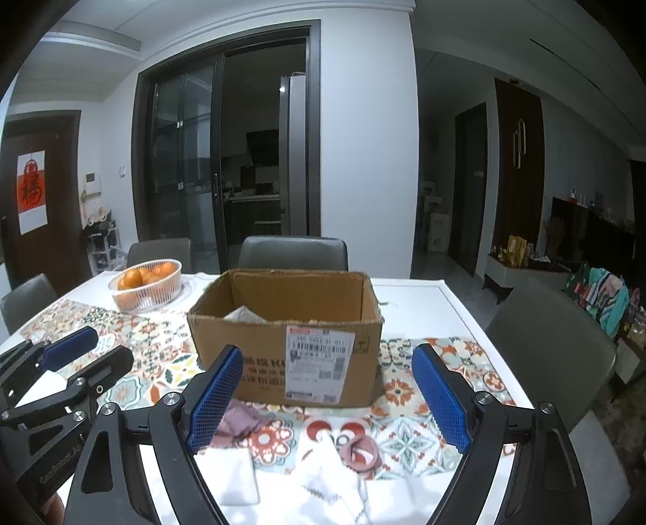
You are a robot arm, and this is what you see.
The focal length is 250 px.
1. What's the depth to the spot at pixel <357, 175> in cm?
About 137.6 centimeters.
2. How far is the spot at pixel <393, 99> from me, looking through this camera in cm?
About 116.4 centimeters.
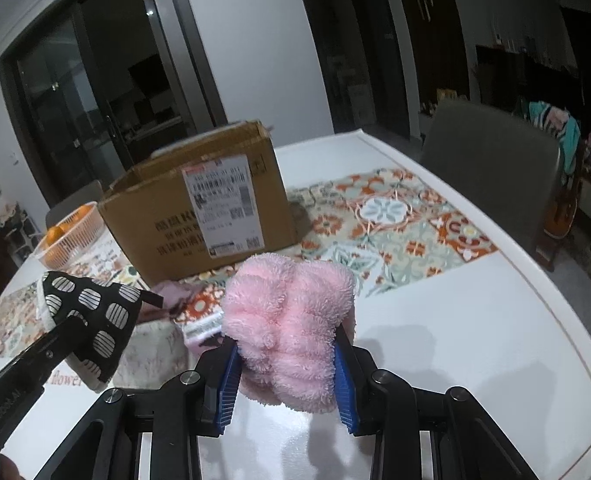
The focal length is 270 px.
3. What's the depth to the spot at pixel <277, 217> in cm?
About 32.8 centimeters.
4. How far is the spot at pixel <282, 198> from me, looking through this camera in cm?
About 31.5 centimeters.
